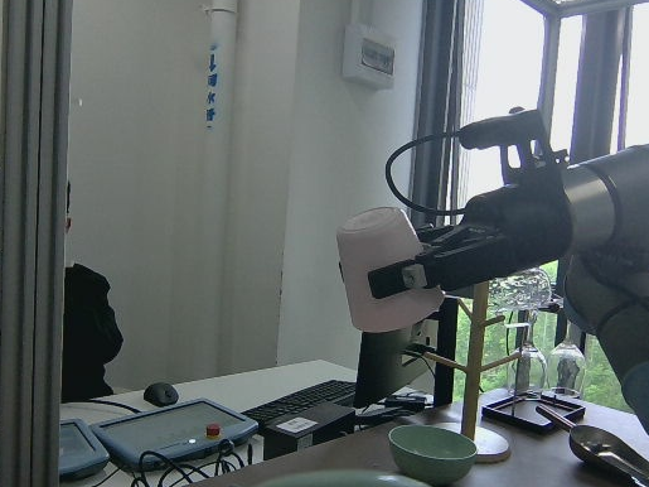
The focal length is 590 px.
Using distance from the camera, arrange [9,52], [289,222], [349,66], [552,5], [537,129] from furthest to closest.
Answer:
[349,66] → [289,222] → [552,5] → [9,52] → [537,129]

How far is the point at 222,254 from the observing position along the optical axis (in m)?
2.85

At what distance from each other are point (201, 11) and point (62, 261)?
257.7cm

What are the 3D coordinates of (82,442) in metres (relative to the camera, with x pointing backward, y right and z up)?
(-1.097, -0.467, -0.384)

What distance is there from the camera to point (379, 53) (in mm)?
2992

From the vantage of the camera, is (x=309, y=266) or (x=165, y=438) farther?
(x=309, y=266)

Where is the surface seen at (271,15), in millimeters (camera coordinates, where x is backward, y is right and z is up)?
(-2693, -241, 1029)

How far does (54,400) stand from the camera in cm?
63.6

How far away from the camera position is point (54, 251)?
24.69 inches

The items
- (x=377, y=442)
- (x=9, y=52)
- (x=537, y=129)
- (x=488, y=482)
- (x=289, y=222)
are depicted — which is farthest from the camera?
(x=289, y=222)

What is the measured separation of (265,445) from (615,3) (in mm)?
1206

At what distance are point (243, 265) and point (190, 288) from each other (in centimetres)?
36.0

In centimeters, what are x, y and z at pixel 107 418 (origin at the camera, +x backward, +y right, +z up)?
(-127.6, -48.5, -39.1)

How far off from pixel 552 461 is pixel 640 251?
25.60 inches

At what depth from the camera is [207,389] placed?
1565mm

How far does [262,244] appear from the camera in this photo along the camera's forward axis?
106.27 inches

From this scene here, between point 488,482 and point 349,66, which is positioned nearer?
point 488,482

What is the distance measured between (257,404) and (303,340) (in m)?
1.30

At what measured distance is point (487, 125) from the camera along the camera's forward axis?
0.48 metres

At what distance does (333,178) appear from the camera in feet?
9.40

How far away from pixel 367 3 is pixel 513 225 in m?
2.77

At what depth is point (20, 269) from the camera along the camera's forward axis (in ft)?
1.99
